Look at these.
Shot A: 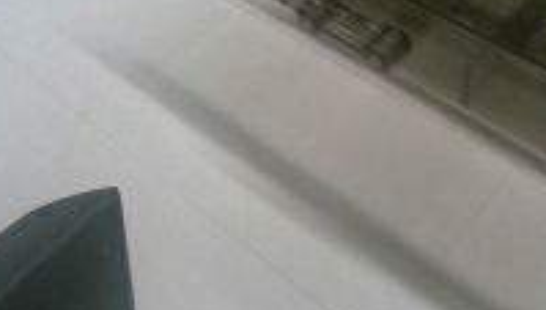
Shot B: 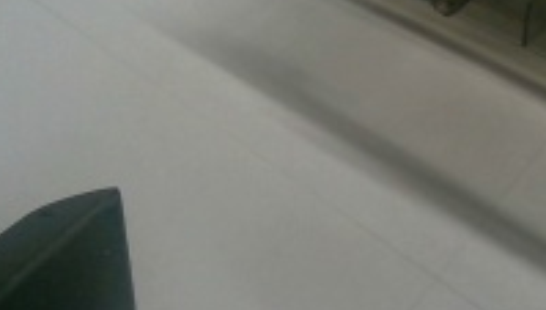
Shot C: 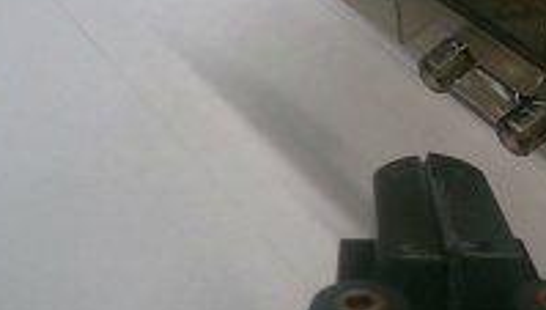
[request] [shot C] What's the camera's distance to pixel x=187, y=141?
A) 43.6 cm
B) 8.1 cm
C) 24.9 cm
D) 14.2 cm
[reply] C) 24.9 cm
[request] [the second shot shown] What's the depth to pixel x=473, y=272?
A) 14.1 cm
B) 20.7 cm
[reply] B) 20.7 cm
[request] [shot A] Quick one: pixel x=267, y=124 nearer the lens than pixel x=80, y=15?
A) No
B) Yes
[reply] B) Yes
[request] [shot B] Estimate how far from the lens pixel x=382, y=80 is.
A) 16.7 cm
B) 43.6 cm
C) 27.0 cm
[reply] C) 27.0 cm
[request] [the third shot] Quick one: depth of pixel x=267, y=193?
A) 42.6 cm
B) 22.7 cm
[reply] B) 22.7 cm
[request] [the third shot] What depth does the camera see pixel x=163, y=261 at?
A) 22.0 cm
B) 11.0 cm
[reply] A) 22.0 cm
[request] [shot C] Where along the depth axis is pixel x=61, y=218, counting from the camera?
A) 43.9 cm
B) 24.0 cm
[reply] B) 24.0 cm
